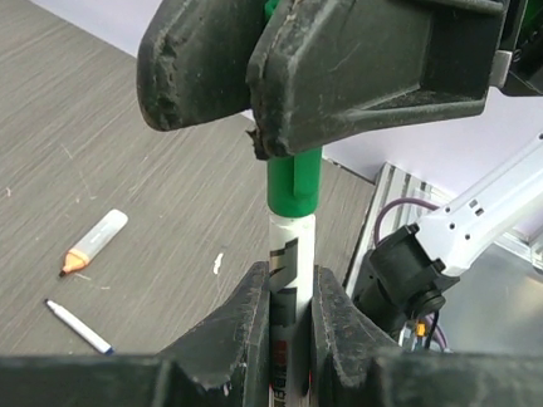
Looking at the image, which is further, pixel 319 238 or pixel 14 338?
pixel 319 238

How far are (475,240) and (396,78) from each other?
418 millimetres

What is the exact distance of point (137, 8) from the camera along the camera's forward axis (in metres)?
0.80

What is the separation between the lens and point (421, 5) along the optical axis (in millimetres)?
100

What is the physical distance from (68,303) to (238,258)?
0.649 feet

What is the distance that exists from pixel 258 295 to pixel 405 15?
6.7cm

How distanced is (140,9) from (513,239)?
720 millimetres

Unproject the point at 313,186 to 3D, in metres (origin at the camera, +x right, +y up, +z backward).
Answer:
(0.009, 0.003, -0.101)

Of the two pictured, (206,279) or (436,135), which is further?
(436,135)

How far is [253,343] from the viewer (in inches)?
3.42

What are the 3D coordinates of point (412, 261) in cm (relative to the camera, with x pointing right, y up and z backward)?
(14.6, -6.0, -50.0)

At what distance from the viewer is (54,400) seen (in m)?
0.03

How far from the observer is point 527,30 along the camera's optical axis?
0.21 metres

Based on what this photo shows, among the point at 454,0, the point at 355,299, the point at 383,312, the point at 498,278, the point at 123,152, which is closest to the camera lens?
the point at 454,0

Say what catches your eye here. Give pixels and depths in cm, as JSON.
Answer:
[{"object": "pen", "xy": [289, 348], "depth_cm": 11.8}]

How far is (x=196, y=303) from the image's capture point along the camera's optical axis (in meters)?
0.55

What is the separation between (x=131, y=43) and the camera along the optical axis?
0.84 metres

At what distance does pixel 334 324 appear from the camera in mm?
94
